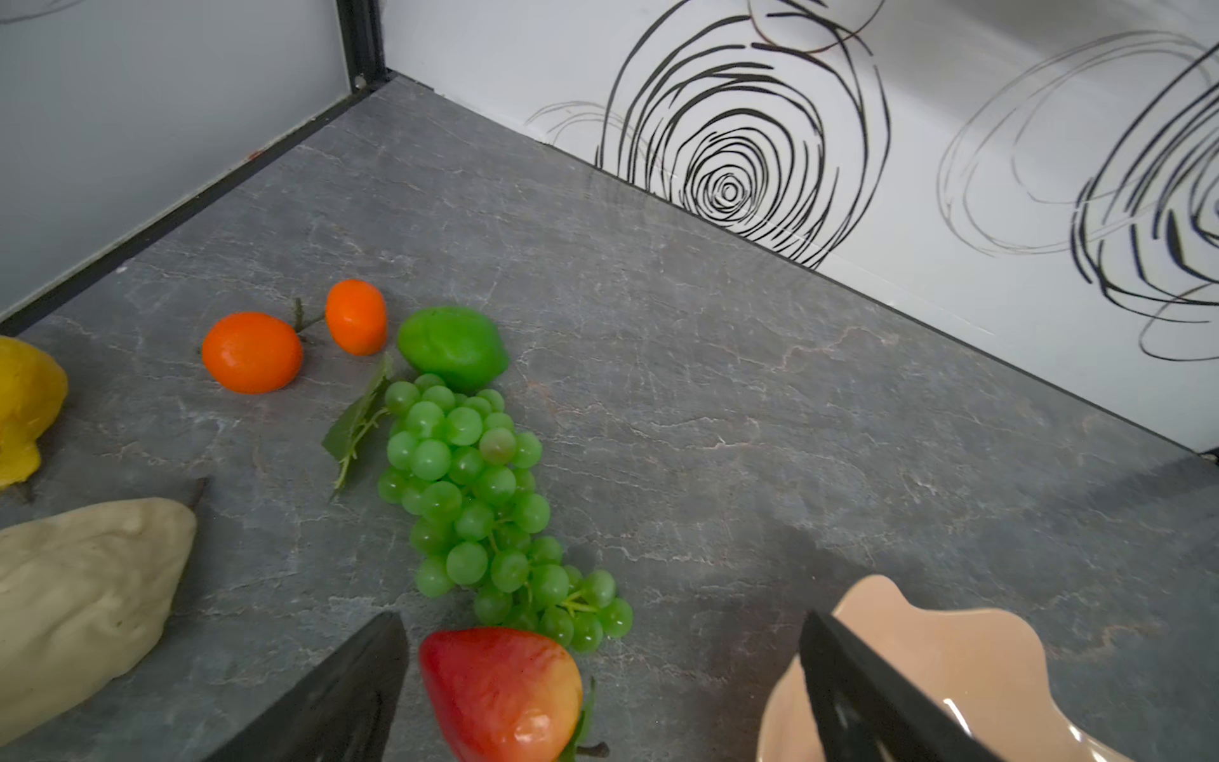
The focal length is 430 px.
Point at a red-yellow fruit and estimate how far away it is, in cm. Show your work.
Location: (501, 678)
Endpoints: (428, 695), (582, 695)
Size in pixels = 582 - 428 = 154 px
Physical size ~ 6.4 cm
Depth = focal length * physical size / size in pixels = 430 * 6.4 / 154 = 17.9 cm
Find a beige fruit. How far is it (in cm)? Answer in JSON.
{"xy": [124, 535], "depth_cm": 17.1}
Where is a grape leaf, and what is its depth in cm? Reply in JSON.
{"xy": [357, 421], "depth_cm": 21.4}
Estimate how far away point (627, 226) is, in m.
0.44
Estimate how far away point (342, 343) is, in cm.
25.8
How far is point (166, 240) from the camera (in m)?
0.28
